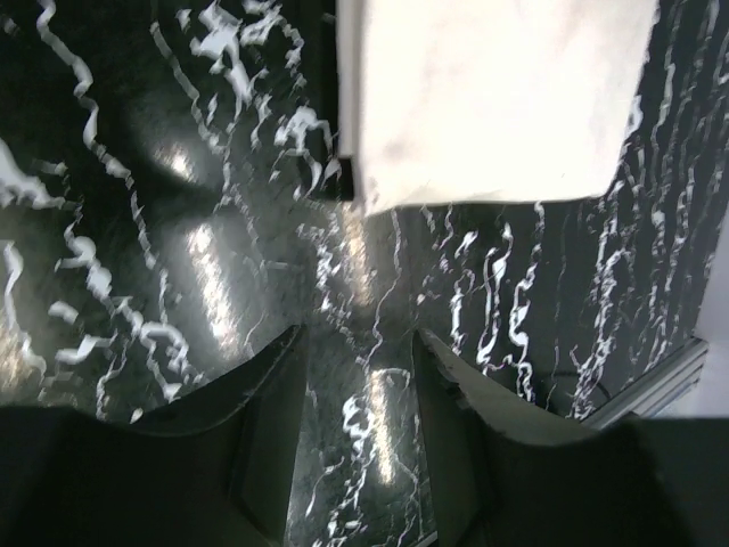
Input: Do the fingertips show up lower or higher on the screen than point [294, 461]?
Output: In the picture, the fingertips appear higher than point [294, 461].
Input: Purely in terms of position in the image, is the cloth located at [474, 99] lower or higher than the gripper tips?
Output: In the image, the cloth located at [474, 99] appears higher than the gripper tips.
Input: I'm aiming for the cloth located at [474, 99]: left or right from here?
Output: Pretty sure it's right.
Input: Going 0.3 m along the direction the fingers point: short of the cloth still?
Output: No
